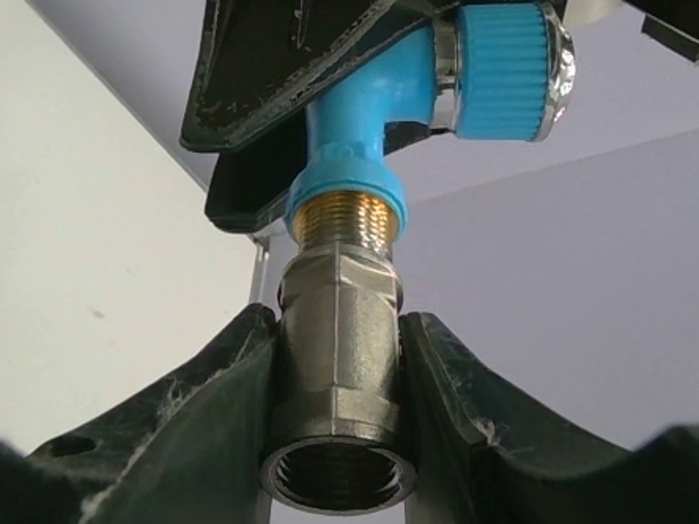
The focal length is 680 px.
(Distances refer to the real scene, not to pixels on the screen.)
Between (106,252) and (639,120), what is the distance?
679 millimetres

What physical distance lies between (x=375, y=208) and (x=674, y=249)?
29.88 inches

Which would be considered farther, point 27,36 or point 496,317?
point 496,317

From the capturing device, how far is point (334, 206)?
0.142 meters

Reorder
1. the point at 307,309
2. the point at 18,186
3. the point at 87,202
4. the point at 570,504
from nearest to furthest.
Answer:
the point at 570,504, the point at 307,309, the point at 18,186, the point at 87,202

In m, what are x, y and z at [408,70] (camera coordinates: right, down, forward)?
(0.015, -0.050, 0.176)

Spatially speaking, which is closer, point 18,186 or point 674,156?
point 18,186

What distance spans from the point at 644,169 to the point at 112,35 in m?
0.687

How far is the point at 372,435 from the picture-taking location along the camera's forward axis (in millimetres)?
107

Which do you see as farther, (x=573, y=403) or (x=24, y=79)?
(x=573, y=403)

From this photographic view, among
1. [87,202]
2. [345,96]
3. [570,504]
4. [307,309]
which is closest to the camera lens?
[570,504]

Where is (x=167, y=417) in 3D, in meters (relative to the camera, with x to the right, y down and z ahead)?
(-0.022, 0.019, 0.084)

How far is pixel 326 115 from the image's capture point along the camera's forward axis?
0.166m

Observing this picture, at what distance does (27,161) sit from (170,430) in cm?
68.0

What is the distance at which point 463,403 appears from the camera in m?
0.090

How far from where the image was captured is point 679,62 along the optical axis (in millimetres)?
794

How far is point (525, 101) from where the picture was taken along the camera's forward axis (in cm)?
17.5

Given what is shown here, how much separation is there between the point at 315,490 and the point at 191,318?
0.789m

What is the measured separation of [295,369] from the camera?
0.116 metres

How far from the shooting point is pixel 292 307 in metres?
0.126

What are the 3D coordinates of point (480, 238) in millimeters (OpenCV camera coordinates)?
(180, -33, 930)

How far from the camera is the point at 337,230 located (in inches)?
5.41

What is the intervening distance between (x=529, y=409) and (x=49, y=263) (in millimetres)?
673
